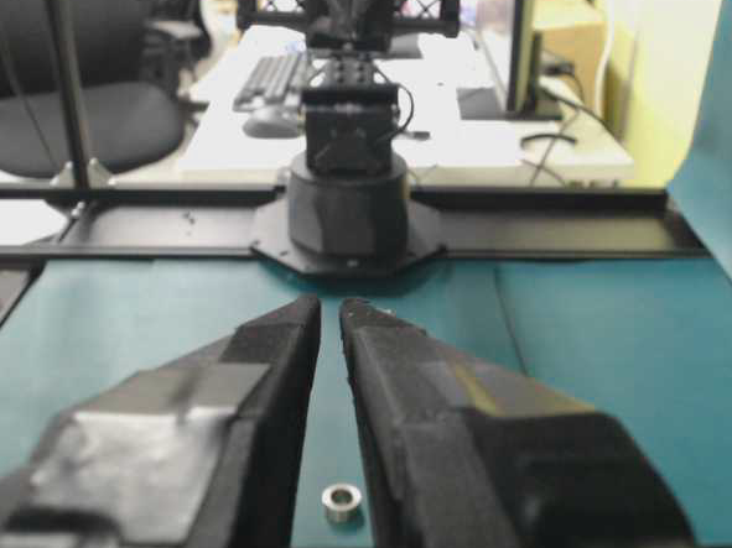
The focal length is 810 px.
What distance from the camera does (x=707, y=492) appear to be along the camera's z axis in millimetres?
401

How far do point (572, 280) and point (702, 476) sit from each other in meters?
0.205

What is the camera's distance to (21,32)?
5.213ft

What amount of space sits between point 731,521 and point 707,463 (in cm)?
4.0

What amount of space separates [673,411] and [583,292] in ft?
0.446

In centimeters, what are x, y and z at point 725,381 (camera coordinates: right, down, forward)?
(21.3, 6.4, 47.9)

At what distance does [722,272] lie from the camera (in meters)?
0.593

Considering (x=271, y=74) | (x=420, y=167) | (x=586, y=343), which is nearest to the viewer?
(x=586, y=343)

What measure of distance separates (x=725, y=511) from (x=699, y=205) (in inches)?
13.05

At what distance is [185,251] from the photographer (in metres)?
0.629

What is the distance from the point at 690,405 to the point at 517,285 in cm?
16.0

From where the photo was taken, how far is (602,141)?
39.46 inches

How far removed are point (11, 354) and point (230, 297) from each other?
14.8 centimetres

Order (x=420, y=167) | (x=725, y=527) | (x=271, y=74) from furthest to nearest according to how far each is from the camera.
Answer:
(x=271, y=74), (x=420, y=167), (x=725, y=527)

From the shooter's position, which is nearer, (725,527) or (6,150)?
(725,527)

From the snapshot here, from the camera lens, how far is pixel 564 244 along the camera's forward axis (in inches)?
25.21

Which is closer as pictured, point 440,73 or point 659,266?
point 659,266

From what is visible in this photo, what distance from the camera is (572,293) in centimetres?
57.4

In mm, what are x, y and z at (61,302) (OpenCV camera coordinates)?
(-218, 20, 573)

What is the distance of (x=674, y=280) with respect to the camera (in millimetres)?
588

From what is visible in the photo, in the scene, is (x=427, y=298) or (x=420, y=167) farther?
(x=420, y=167)

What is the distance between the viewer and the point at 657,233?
2.152ft

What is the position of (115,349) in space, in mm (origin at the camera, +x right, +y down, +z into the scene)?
(-162, 49, 518)
